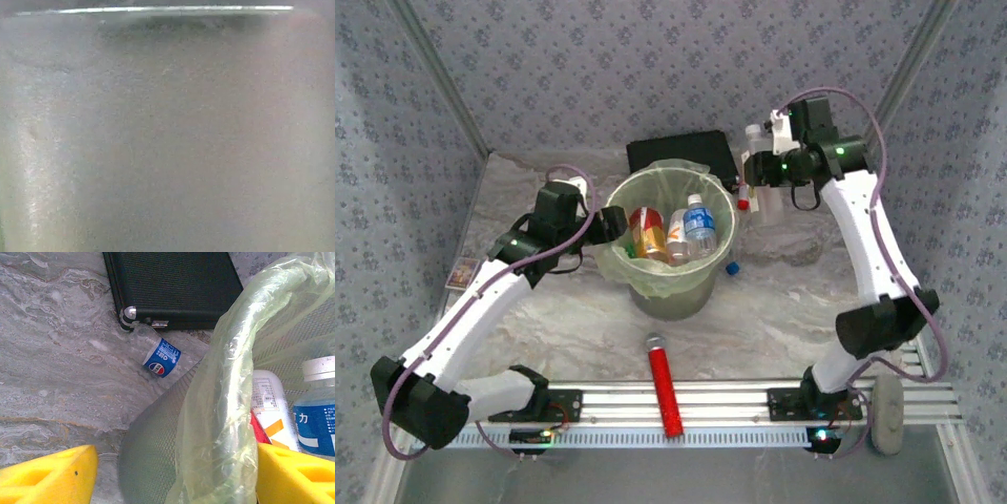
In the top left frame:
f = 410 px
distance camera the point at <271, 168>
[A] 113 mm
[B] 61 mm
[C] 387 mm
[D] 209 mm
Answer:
B
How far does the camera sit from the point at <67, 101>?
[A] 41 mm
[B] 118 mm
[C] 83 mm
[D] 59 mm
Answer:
D
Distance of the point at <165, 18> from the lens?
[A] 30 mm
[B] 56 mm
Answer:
B
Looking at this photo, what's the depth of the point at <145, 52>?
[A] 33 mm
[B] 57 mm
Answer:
B
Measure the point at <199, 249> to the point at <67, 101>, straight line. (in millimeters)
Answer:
29 mm
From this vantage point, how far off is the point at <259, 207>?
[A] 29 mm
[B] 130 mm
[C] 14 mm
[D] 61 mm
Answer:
D
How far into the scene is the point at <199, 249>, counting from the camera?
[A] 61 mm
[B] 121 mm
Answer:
A
